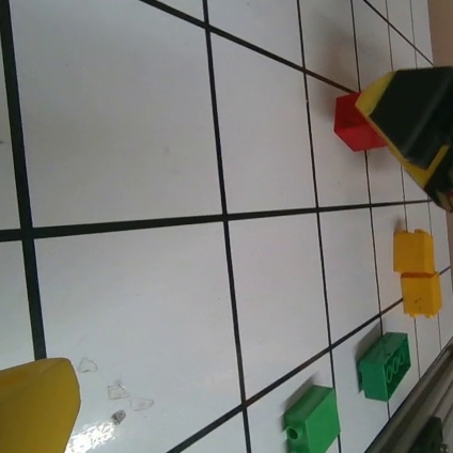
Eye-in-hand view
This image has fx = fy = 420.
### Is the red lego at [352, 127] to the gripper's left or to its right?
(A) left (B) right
(B)

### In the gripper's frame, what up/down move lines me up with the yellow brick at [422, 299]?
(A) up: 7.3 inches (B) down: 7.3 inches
(B)

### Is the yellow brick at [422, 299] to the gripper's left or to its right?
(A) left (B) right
(B)

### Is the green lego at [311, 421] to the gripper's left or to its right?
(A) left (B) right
(B)

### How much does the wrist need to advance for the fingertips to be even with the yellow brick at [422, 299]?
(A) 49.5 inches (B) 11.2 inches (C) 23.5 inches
(B)

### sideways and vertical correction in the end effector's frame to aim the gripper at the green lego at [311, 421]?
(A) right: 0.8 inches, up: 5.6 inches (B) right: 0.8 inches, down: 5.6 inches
(B)

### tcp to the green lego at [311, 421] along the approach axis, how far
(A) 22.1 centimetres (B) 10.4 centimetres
(B)

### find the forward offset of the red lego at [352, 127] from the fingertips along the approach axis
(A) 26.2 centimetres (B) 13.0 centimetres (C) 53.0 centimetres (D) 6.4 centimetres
(A)

